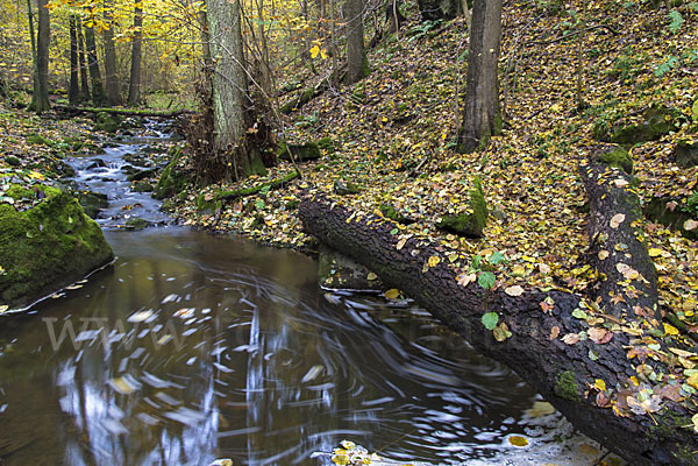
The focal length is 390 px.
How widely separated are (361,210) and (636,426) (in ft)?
13.3

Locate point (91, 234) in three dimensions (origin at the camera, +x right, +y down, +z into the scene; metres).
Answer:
(-4.07, 0.03, 6.22)

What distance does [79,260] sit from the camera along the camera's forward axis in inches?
229

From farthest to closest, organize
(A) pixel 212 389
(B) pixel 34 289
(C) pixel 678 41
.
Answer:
1. (C) pixel 678 41
2. (B) pixel 34 289
3. (A) pixel 212 389

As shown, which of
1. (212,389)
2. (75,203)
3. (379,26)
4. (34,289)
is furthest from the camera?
(379,26)

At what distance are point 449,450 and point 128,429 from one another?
102 inches

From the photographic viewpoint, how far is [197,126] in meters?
9.45

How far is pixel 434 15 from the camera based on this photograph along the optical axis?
45.2 ft

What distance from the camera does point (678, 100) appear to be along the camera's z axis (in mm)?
5973

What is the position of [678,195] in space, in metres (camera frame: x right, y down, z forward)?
(3.83, -0.44, 4.58)

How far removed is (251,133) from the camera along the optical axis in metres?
9.63

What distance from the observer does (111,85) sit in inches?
848

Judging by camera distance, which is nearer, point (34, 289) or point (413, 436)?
point (413, 436)

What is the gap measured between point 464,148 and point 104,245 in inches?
270

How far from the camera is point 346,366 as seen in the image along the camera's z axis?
4.19 meters

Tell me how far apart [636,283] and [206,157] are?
8777mm

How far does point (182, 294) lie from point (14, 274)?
1957 millimetres

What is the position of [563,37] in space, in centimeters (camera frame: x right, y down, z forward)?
(527, -478, 967)

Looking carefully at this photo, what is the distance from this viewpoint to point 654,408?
2.40 metres

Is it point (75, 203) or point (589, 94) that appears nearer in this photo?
point (75, 203)

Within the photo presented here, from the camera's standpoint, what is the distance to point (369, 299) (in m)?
5.56

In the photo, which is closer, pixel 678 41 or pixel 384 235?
pixel 384 235

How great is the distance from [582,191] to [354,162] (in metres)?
5.21
